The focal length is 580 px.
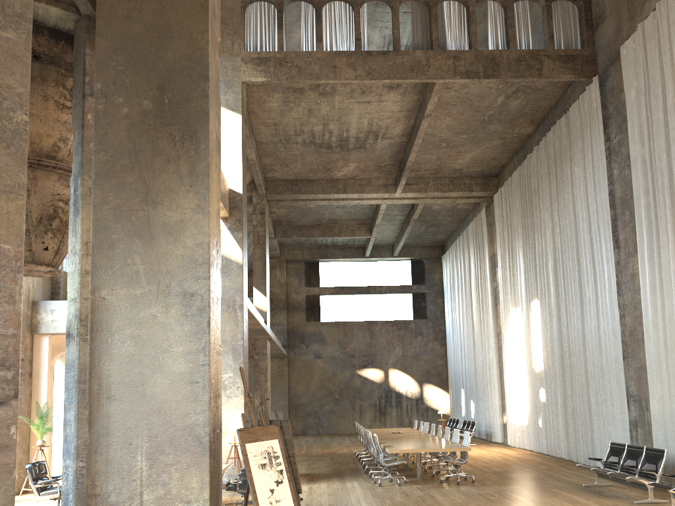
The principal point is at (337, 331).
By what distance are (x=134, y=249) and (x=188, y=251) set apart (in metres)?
0.50

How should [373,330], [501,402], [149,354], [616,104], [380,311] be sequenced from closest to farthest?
[149,354], [616,104], [501,402], [373,330], [380,311]

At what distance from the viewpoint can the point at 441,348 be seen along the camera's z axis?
95.7ft

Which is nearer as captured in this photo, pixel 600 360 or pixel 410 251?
pixel 600 360

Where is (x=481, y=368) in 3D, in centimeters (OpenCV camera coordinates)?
(557, 144, 2240)

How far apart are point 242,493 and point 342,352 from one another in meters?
20.0

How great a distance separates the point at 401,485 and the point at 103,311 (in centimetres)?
783

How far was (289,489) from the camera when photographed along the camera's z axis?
5585 mm

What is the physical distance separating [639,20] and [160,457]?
39.6 feet

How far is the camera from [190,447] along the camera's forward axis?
203 inches

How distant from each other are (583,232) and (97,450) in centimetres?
1201

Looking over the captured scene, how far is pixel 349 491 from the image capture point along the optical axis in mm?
11136

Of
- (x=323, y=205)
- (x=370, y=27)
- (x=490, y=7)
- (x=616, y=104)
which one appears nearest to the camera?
(x=616, y=104)

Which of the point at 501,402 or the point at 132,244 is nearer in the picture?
the point at 132,244

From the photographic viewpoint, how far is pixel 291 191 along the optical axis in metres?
20.1

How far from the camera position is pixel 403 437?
48.0ft

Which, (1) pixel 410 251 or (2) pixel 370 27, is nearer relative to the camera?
(2) pixel 370 27

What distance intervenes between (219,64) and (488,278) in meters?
12.3

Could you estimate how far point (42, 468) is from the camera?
9.49 metres

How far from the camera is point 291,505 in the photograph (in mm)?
5517

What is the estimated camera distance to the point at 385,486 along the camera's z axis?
38.0 feet

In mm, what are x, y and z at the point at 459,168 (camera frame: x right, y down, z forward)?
(4105, -5481, 19555)

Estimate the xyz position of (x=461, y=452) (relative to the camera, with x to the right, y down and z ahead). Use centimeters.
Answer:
(259, 254, 1208)
